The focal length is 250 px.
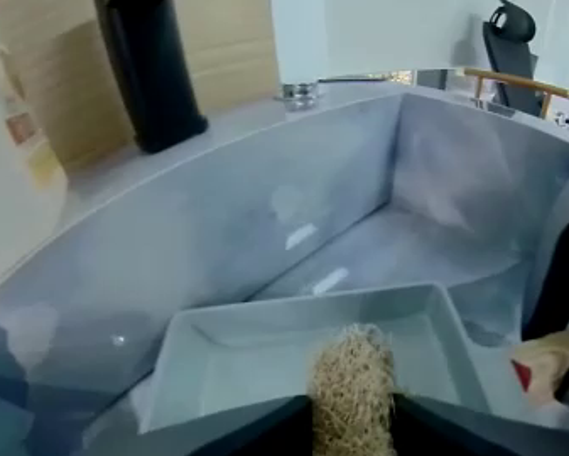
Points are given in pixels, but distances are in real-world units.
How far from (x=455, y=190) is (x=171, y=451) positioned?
28.7 cm

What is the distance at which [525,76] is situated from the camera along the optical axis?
812 mm

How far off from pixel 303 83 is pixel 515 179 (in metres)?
0.209

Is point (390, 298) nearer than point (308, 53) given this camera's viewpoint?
Yes

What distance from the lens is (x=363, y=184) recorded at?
0.258 m

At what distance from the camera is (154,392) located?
136 mm

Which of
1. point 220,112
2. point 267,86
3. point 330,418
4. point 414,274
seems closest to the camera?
point 330,418

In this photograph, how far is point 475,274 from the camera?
189mm

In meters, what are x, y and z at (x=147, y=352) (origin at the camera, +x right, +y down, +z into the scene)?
(-0.109, 0.089, 0.177)

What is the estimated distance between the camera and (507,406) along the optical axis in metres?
0.077

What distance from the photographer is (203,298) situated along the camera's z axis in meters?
0.193

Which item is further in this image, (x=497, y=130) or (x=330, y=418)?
(x=497, y=130)

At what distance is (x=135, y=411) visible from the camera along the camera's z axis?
0.161m

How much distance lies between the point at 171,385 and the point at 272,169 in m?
0.162

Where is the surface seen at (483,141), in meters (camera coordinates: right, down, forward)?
(0.169, -0.085, 0.180)

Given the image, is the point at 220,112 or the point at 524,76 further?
the point at 524,76

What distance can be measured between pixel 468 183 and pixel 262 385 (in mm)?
257

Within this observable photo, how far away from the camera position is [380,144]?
0.800 feet

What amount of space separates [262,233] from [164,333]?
0.354ft

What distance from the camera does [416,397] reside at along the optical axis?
72mm

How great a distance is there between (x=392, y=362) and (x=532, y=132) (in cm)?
20.8

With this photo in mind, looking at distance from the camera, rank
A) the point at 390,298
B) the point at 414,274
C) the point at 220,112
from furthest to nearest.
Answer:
1. the point at 220,112
2. the point at 414,274
3. the point at 390,298

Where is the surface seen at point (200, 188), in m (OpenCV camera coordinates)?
(-0.051, -0.024, 0.159)
